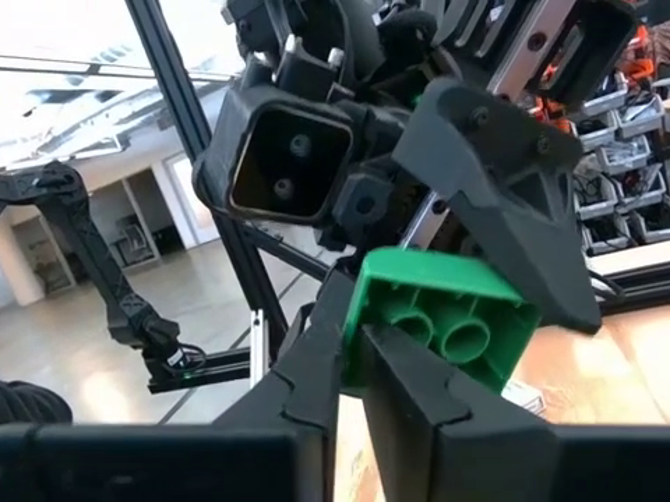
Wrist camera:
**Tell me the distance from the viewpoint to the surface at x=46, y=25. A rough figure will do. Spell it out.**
Eleven feet

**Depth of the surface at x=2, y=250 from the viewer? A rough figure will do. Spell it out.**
Fifteen feet

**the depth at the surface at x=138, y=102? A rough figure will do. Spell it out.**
Fifteen feet

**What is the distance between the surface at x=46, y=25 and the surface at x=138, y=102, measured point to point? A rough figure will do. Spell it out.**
Four feet

